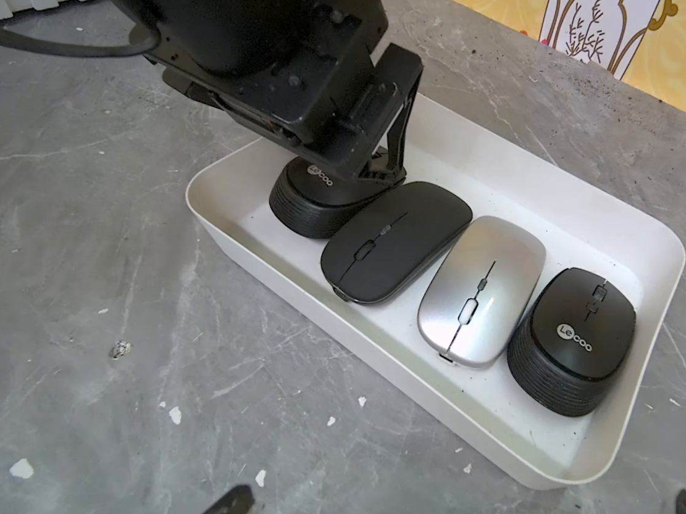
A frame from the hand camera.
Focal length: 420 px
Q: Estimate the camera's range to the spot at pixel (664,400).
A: 207 millimetres
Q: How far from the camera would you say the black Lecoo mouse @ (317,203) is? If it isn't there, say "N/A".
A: 282 millimetres
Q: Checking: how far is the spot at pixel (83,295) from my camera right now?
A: 280 millimetres
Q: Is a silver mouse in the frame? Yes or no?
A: yes
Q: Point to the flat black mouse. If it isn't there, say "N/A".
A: (397,242)
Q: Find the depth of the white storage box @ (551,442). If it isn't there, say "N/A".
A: 201 millimetres
